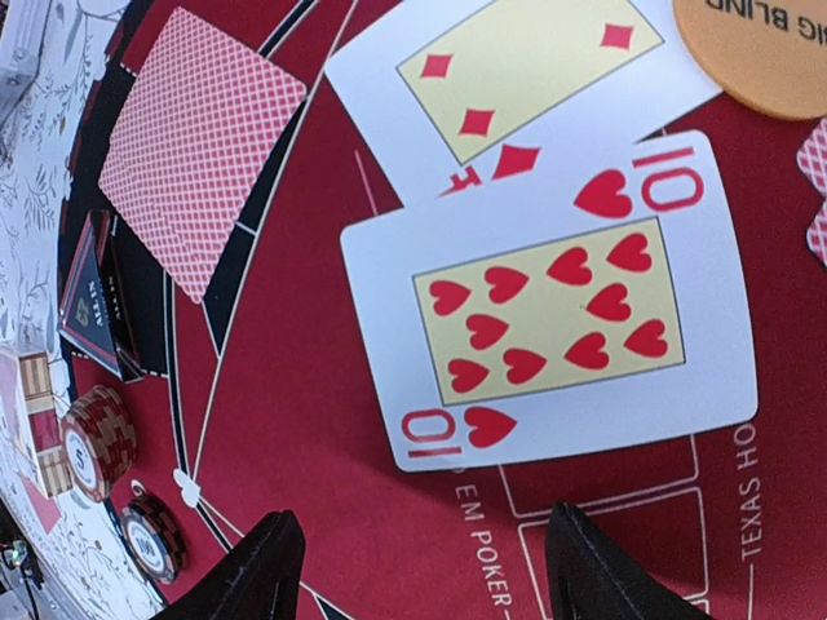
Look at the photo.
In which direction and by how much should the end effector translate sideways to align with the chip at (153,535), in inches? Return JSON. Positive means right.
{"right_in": -4.4}
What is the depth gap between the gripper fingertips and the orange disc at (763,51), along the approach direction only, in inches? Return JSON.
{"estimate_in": 0.7}
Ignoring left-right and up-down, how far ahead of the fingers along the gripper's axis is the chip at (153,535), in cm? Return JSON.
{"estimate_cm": 3.0}
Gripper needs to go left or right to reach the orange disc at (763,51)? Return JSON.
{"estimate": "right"}
